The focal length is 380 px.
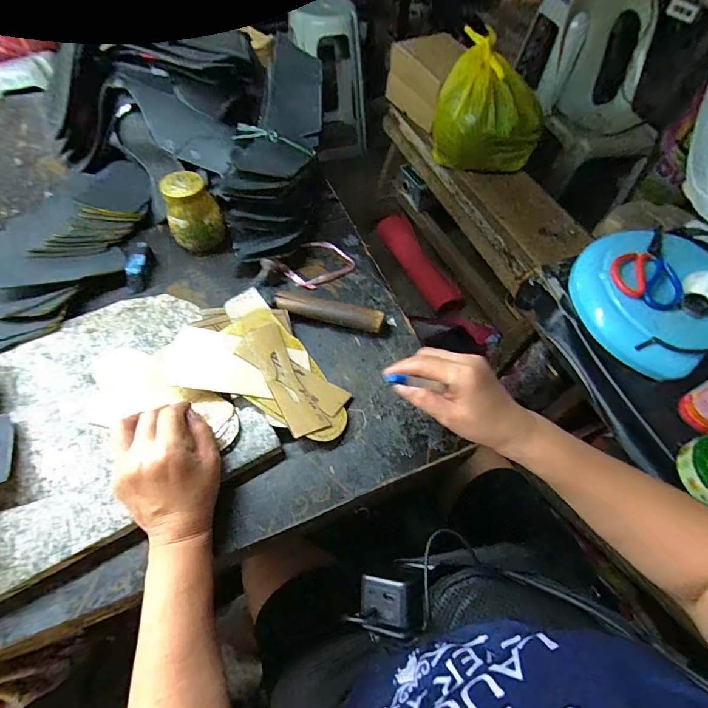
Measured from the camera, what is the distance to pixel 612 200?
166.7 cm

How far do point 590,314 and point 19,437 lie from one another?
2.426ft

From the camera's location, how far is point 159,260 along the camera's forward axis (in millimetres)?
541

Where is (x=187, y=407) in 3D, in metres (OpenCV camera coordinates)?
(-0.160, 0.052, 0.363)

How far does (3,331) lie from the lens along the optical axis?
437 millimetres

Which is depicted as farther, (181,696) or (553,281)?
(553,281)

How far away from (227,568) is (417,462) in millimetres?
380

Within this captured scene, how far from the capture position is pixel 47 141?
0.69 metres

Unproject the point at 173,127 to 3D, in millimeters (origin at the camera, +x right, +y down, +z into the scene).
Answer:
(-268, -336, 561)

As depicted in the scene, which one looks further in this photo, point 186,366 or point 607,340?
point 607,340

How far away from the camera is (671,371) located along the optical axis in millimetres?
515

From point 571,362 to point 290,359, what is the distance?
18.05 inches

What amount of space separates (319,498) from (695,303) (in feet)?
2.00

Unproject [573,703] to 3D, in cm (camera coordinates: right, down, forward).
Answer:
(12.0, 19.0, 20.6)

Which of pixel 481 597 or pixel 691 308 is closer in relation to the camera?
pixel 481 597

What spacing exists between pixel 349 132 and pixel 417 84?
1.00 meters

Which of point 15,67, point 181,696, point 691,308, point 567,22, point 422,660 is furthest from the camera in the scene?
point 567,22

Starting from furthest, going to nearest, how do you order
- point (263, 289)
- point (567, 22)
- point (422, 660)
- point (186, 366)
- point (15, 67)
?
point (567, 22), point (15, 67), point (263, 289), point (186, 366), point (422, 660)

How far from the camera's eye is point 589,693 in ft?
0.69

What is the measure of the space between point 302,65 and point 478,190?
1.987ft

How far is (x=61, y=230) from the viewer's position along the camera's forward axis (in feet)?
1.72

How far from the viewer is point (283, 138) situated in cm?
57.3

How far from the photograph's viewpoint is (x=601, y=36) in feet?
5.09
